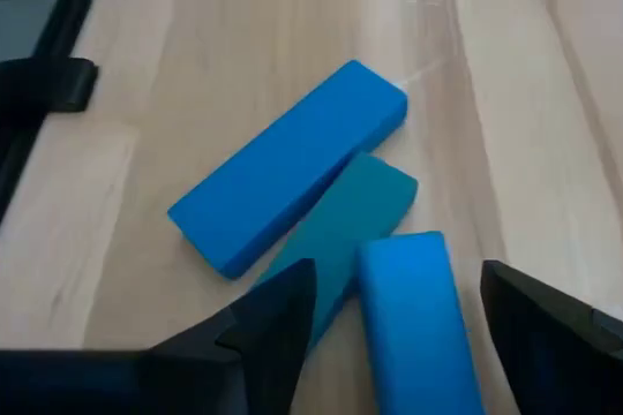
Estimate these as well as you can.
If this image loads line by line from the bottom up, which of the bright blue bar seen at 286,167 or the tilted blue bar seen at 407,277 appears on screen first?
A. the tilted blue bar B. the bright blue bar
A

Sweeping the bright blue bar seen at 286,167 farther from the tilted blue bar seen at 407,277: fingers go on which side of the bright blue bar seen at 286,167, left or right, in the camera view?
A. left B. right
B

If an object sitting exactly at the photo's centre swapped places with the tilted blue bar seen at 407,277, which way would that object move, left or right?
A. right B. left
A

